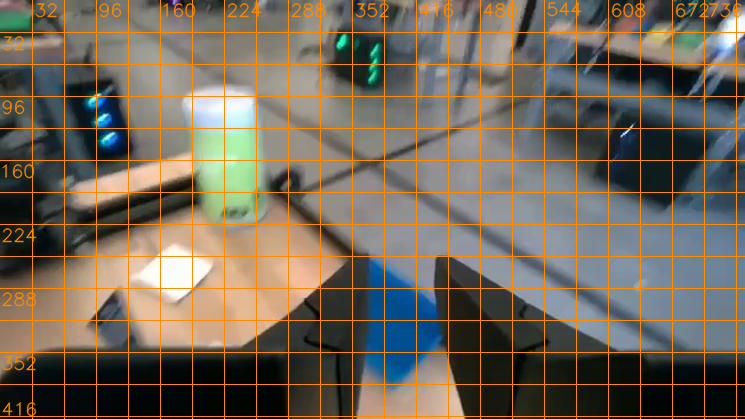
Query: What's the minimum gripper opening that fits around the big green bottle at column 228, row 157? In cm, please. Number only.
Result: 10.2
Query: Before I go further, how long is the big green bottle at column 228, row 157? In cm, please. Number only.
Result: 22.7
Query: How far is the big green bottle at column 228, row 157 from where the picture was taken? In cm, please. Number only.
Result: 56.5
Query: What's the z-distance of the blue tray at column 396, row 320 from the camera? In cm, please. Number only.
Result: 52.3
